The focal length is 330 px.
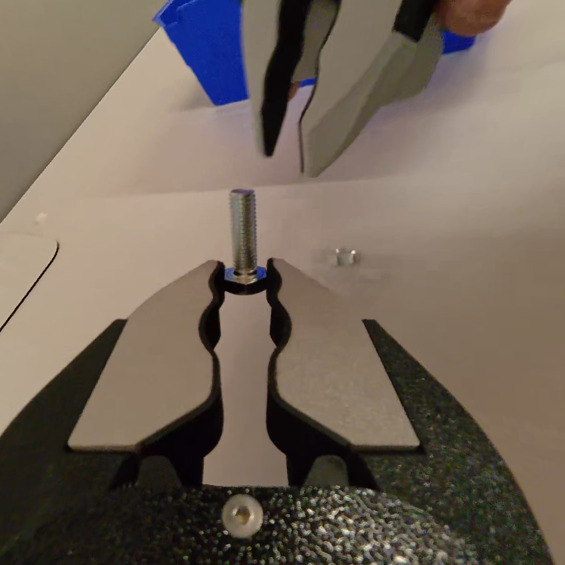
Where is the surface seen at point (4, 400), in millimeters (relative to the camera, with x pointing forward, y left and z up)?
(242, 229, -97)

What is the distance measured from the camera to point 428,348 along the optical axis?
0.559 feet

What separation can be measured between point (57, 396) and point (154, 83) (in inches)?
23.16

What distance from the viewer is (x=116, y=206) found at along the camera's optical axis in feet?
1.150

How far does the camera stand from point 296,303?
0.103m

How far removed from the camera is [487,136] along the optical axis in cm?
23.4

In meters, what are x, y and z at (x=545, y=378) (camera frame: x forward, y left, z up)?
(0.150, -0.108, -0.041)

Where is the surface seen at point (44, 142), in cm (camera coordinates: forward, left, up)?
(49.8, 38.6, 22.5)

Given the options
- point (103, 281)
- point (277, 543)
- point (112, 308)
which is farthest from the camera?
point (103, 281)

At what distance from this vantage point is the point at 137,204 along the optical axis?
338 millimetres

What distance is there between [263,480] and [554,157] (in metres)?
0.238

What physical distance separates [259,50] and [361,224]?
0.403 ft

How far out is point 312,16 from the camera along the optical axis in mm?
144

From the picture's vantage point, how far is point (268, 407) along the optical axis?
78 millimetres

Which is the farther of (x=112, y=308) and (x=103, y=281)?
(x=103, y=281)

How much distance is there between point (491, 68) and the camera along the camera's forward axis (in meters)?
0.269

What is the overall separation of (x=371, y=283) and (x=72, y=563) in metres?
0.181

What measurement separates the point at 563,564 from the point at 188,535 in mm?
142

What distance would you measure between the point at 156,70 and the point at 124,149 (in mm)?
222

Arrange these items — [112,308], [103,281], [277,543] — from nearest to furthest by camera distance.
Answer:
[277,543], [112,308], [103,281]

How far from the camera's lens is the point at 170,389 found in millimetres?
71

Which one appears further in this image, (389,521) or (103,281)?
(103,281)
